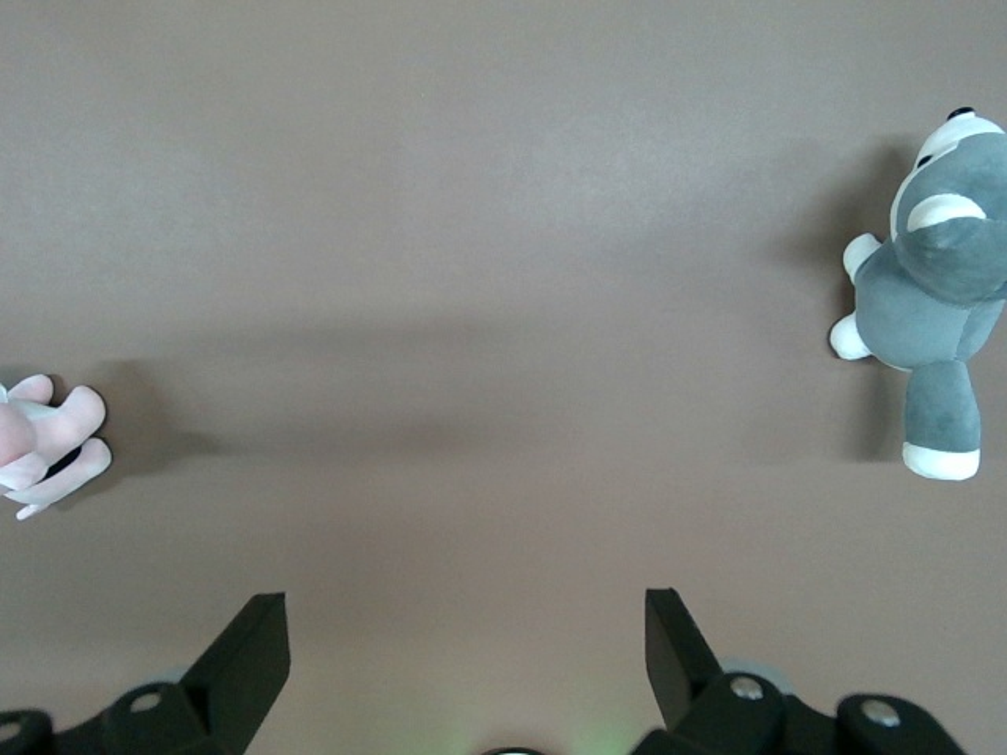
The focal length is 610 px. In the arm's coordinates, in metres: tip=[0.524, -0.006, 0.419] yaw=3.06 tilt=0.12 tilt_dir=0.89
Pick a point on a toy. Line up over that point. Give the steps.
Toy: pixel (932, 283)
Where the gripper would land: (520, 348)
Offset right in the image: about 0.303 m
Offset up in the image: about 0.066 m
Image right, in the arm's axes = (cos(yaw), sin(yaw)) = (cos(3.06), sin(3.06)) = (-0.997, 0.082)
Image up, in the arm's axes = (-sin(yaw), cos(yaw)) = (-0.082, -0.997)
Move = offset right * image right + offset up * image up = 0.303 * (-0.997, 0.082) + 0.066 * (-0.082, -0.997) = (-0.308, -0.041) m
Goal = tip + move = (0.524, -0.006) + (-0.308, -0.041) = (0.216, -0.047) m
Distance to move = sqrt((-0.308)^2 + (-0.041)^2) = 0.311 m
Lined up to begin with (within 0.02 m)? 0.311 >= 0.02, so no
